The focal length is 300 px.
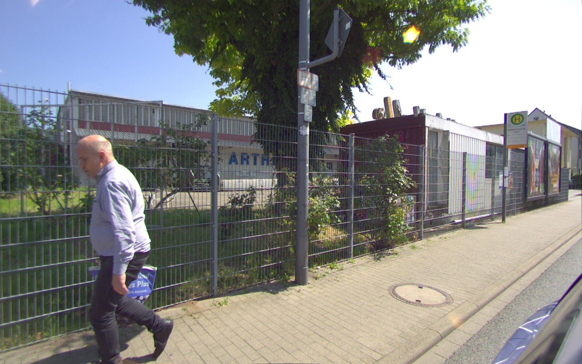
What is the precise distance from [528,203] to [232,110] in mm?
12706

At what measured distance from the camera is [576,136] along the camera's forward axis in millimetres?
47094

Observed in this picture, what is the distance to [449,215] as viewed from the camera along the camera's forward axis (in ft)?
26.6

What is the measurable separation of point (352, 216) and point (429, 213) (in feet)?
12.9

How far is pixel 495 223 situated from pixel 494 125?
104ft

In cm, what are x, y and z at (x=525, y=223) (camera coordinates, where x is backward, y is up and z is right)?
(-935, -135, 742)

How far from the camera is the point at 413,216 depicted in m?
7.68

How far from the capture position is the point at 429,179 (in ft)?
26.2

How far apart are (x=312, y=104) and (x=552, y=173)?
1707cm

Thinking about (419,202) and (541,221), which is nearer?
(419,202)

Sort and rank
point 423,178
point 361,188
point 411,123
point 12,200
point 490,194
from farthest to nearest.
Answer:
point 12,200
point 490,194
point 411,123
point 423,178
point 361,188

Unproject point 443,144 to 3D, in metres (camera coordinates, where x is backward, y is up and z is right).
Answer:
(-9.00, 0.97, 4.68)

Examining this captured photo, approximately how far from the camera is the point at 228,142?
32697 mm

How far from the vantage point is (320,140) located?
782cm

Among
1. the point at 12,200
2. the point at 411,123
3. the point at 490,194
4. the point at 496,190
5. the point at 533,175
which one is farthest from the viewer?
the point at 12,200

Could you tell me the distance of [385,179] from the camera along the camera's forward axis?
21.4ft

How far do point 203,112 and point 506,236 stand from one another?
24.8ft

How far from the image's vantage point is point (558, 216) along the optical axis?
1149 cm

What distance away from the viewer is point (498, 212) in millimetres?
10147

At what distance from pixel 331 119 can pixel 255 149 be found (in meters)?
4.34

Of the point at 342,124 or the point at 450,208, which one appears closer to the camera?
the point at 450,208

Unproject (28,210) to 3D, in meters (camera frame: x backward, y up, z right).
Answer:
(-10.26, -1.03, -8.80)

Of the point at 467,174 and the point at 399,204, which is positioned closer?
the point at 399,204
